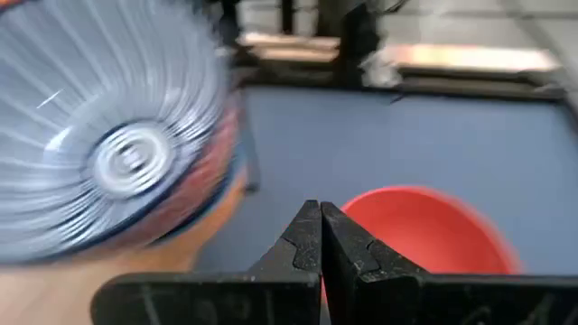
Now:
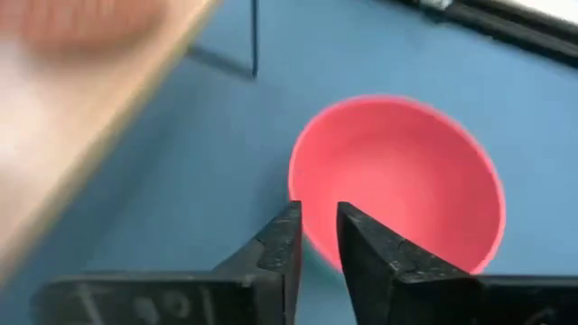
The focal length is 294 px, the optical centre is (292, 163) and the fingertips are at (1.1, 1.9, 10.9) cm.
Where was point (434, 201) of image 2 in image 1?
[452, 265]
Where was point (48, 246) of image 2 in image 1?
out of view
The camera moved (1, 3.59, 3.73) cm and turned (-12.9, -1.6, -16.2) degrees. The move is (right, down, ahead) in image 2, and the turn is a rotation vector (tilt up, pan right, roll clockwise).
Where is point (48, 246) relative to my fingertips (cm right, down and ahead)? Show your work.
In image 1: out of view, so can't triangulate
Depth: about 25.1 cm
Right of the camera: about -21.2 cm
Down from the camera: about 7.1 cm
Offset = (right, down, depth) - fingertips = (-21.2, 7.1, 25.1) - (1.1, 1.9, 10.9) = (-22.3, 5.2, 14.2) cm
Is that point where the fingertips would close? no
